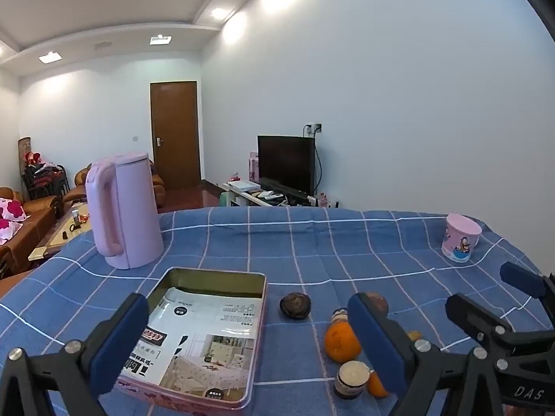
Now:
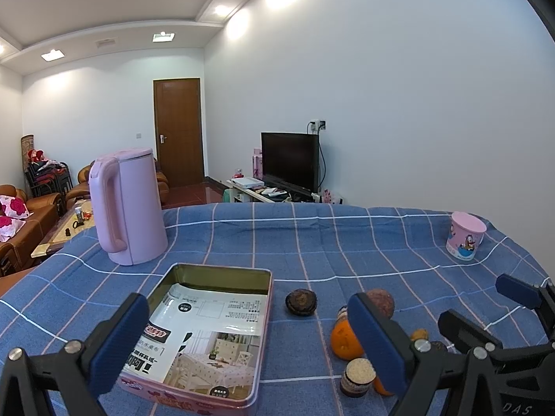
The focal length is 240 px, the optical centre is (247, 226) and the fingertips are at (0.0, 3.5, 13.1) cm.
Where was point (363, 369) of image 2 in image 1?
[355, 371]
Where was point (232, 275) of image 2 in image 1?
[227, 279]
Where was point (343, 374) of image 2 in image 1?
[336, 376]
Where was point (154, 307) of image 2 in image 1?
[151, 310]
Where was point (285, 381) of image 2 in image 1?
[279, 383]
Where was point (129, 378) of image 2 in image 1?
[126, 380]
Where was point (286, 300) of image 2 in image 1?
[280, 303]
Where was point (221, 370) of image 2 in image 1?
[216, 373]
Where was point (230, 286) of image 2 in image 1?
[225, 289]
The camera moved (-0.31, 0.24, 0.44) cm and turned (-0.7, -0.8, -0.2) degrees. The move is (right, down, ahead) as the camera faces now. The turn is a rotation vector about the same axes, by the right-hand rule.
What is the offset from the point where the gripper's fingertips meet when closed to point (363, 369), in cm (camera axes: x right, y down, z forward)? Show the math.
Match in image 1: (355, 371)
Lens distortion: too large to triangulate
Depth ≈ 18.5 cm
Right of the camera ≈ 11.4 cm
Down from the camera ≈ 14.0 cm
Offset = (right, down, depth) − fingertips = (11.4, 14.0, 18.5) − (0.0, 3.5, 13.1) = (11.4, 10.5, 5.4) cm
Between the fingers? no
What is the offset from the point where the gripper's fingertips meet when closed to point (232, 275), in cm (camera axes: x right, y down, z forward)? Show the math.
Match in image 1: (227, 279)
Lens distortion: small
Without the rotation = (227, 279) rotated by (0.7, 0.8, 0.2) degrees = (230, 276)
Parallax in x = 230 − 232 = -2 px, too small to triangulate
Depth ≈ 34.2 cm
Right of the camera = (x − centre x) × depth ÷ focal length = (232 − 247) × 34.2 ÷ 240 = -2.1 cm
Down from the camera = (y − centre y) × depth ÷ focal length = (275 − 226) × 34.2 ÷ 240 = 7.0 cm
Offset = (right, down, depth) − fingertips = (-2.1, 7.0, 34.2) − (0.0, 3.5, 13.1) = (-2.1, 3.5, 21.1) cm
Between the fingers? no
